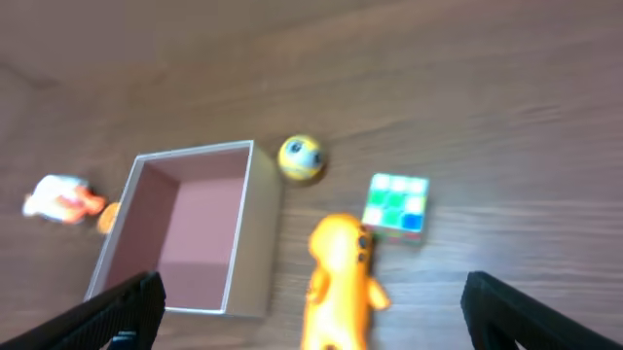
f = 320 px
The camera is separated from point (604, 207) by 30.2 cm.
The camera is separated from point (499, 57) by 41.3 cm.
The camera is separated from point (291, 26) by 60.0 cm.
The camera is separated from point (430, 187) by 37.0 cm.
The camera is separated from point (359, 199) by 39.5 cm.
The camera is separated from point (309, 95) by 50.4 cm.
